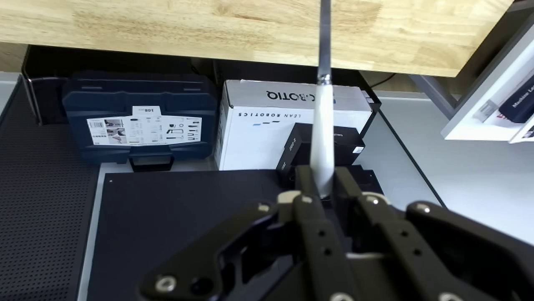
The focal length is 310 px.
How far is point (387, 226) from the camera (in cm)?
10.2
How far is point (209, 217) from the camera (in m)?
0.85
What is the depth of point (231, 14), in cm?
45.4
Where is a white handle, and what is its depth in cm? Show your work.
Pixel: (321, 156)
Opposite edges: (311, 141), (333, 141)
Size in pixels = 333 − 311 = 22 px
True size ≈ 1.1 cm
Depth = focal length × true size ÷ size in pixels = 310 × 1.1 ÷ 22 = 15.5 cm
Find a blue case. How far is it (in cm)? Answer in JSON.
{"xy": [102, 94], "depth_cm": 74.0}
